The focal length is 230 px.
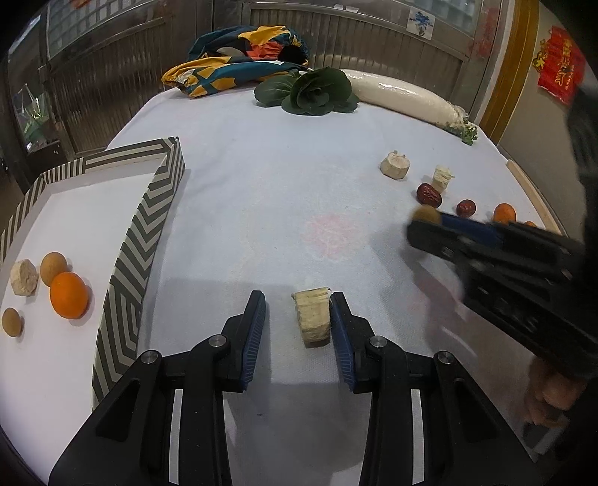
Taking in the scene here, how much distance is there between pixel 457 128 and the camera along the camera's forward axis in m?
0.350

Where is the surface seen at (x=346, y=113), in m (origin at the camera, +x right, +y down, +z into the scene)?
(0.080, -0.207, 0.318)

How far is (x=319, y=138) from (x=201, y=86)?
0.887 ft

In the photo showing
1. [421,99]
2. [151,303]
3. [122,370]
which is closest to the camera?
[122,370]

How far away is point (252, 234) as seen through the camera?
0.159 metres

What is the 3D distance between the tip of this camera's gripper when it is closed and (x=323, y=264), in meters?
0.034

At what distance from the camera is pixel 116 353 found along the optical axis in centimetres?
7.7

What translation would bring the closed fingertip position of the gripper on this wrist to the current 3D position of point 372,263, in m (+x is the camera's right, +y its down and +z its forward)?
(0.053, -0.022, 0.022)

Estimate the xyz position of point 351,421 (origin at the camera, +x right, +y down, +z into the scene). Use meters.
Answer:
(0.029, 0.092, 0.091)

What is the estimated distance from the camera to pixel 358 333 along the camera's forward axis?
0.085 meters

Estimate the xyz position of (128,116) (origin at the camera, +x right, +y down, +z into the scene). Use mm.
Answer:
(-584, -445, 549)

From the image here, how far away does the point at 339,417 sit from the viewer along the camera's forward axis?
9.2 centimetres

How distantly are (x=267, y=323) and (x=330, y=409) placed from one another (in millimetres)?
59

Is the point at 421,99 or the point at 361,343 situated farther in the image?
the point at 421,99

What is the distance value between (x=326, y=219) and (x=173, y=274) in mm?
117

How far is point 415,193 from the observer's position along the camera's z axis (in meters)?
0.208

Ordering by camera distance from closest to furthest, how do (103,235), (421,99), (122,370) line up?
(122,370) → (103,235) → (421,99)

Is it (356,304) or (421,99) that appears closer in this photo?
(356,304)

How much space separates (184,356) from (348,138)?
28.0cm

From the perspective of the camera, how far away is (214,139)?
0.784ft

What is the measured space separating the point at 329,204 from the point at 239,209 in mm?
72

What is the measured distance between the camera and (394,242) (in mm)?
166

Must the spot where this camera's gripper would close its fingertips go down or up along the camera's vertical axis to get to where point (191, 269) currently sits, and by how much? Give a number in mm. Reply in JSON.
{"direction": "up", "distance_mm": 18}

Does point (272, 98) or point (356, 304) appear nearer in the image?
point (356, 304)

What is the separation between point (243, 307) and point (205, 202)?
95 mm

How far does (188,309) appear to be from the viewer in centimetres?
12.1

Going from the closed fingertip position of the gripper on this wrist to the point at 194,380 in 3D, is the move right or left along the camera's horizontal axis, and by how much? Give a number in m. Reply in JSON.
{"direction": "left", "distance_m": 0.032}
